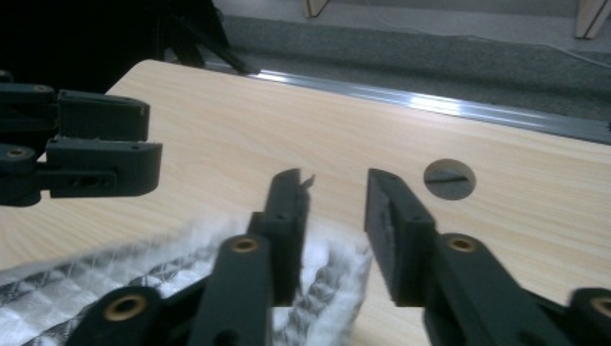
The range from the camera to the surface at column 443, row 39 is 1.364 m.
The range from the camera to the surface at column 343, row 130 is 0.379 m.
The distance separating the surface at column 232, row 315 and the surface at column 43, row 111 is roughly 0.166 m.
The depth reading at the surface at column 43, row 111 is 0.154 m.
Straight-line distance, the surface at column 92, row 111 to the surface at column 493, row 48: 1.504 m.
